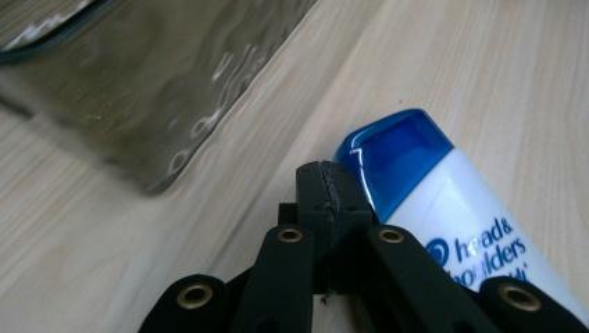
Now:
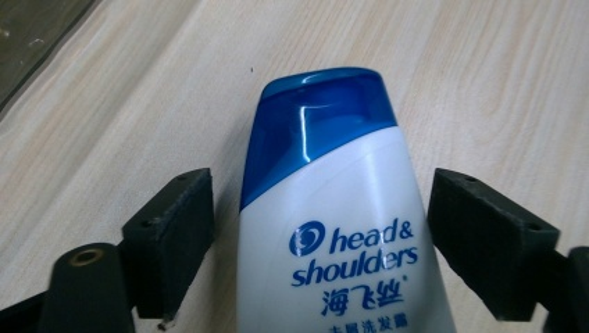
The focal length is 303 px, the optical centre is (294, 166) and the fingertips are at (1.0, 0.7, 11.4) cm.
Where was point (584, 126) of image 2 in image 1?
out of view
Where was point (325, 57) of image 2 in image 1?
[455, 95]
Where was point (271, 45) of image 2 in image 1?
[412, 84]
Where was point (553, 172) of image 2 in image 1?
out of view
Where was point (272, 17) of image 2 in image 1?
[409, 63]
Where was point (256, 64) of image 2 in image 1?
[403, 97]
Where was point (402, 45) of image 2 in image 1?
[513, 86]
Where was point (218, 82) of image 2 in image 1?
[376, 111]
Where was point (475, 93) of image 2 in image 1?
[582, 125]
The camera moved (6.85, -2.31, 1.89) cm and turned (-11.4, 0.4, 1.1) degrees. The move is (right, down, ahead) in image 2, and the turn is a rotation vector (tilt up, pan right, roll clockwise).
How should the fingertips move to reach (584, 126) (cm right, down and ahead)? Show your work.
Same point in image 1: out of view, so can't triangulate
Depth ≈ 13.1 cm
Right of the camera ≈ 12.7 cm
Down from the camera ≈ -1.7 cm
From the fingertips = (right, down, depth) - fingertips = (12.7, -1.7, 13.1) - (1.0, 0.7, 11.4) = (11.7, -2.4, 1.7) cm
Between the fingers? no
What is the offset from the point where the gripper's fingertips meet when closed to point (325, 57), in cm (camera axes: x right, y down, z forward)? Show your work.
Same point in image 1: (455, 95)
Lens distortion: small
Without the rotation = (455, 95) rotated by (11.4, -0.4, -1.1) degrees = (462, 24)
Shift in x = 462 - 325 = 137 px
Pixels from centre = 462 - 294 = 168 px
Depth = (focal length * move right - pixels from centre * move ahead) / shift = (303 * 6.85 - 168 * 1.89) / 137 = (2075.55 - 317.52) / 137 = 1758.03 / 137 = 12.8 cm
Right of the camera = (x - centre x) * depth / focal length = (325 - 294) * 12.8 / 303 = 1.3 cm
Down from the camera = (y - centre y) * depth / focal length = (57 - 166) * 12.8 / 303 = -4.6 cm
From the fingertips = (right, down, depth) - fingertips = (1.3, -4.6, 12.8) - (1.0, 0.7, 11.4) = (0.3, -5.3, 1.4) cm
Between the fingers? no
